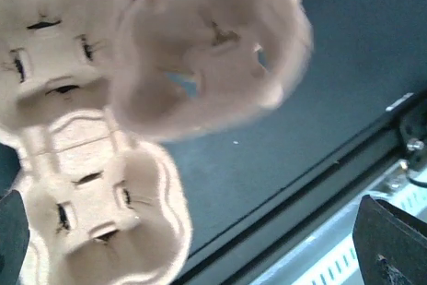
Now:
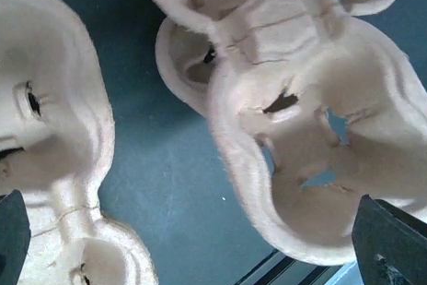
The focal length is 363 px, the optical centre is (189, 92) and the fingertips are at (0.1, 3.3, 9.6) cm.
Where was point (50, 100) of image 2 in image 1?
[101, 45]
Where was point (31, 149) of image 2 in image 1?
[85, 87]
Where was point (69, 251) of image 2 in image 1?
[114, 166]
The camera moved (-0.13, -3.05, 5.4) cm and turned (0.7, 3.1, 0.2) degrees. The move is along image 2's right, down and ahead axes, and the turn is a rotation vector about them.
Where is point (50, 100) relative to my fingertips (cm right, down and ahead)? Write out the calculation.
Match in image 1: (101, 45)
Lens distortion: small
Without the rotation = (101, 45) rotated by (-0.7, -3.1, -0.2) degrees = (80, 49)
Disparity in y = 49 − 100 = -51 px
Pixels from centre = 49 − 92 = -43 px
Depth = (focal length × move down − pixels from centre × move ahead) / disparity = (363 × (-3.05) − (-43) × 5.4) / (-51) = (-1107.15 − (-232.2)) / (-51) = -874.95 / (-51) = 17.2 cm
Right of the camera = (x − centre x) × depth / focal length = (50 − 189) × 17.2 / 363 = -6.6 cm
Down from the camera = (y − centre y) × depth / focal length = (100 − 92) × 17.2 / 363 = 0.4 cm
From the fingertips = (right, down, depth) − fingertips = (-6.6, 0.4, 17.2) − (0.1, 3.3, 9.6) = (-6.7, -2.9, 7.6) cm
Would closing now pinch that exact spot? no
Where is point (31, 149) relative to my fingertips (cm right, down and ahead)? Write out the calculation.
Match in image 1: (85, 87)
Lens distortion: small
Without the rotation = (85, 87) rotated by (-0.7, -3.1, -0.2) degrees = (63, 92)
Disparity in y = 92 − 149 = -57 px
Pixels from centre = 92 − 92 = 0 px
Depth = (focal length × move down − pixels from centre × move ahead) / disparity = (363 × (-3.05) − 0 × 5.4) / (-57) = (-1107.15 − 0) / (-57) = -1107.15 / (-57) = 19.4 cm
Right of the camera = (x − centre x) × depth / focal length = (31 − 189) × 19.4 / 363 = -8.4 cm
Down from the camera = (y − centre y) × depth / focal length = (149 − 92) × 19.4 / 363 = 3.0 cm
From the fingertips = (right, down, depth) − fingertips = (-8.4, 3.0, 19.4) − (0.1, 3.3, 9.6) = (-8.5, -0.3, 9.8) cm
Would closing now pinch that exact spot? no
